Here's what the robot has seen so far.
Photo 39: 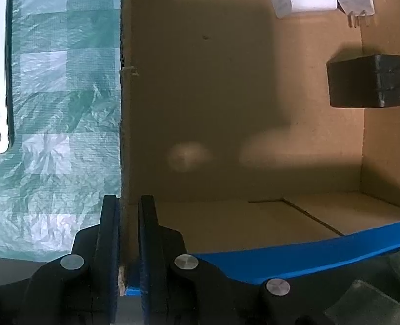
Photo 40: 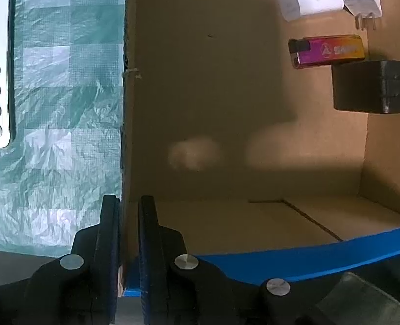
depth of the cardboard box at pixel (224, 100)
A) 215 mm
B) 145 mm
A)
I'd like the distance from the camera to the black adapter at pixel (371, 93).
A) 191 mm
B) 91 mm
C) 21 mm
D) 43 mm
A)
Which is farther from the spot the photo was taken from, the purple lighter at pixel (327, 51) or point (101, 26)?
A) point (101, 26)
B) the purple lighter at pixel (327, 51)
B)
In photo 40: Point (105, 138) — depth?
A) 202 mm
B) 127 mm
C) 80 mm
A)
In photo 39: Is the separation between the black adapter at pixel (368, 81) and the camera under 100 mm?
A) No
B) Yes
A)
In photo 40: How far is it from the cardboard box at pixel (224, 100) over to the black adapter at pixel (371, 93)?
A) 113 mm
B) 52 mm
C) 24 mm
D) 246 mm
A)
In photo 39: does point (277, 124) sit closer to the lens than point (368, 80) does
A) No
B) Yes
A)
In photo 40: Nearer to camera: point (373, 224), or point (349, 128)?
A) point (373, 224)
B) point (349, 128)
A)
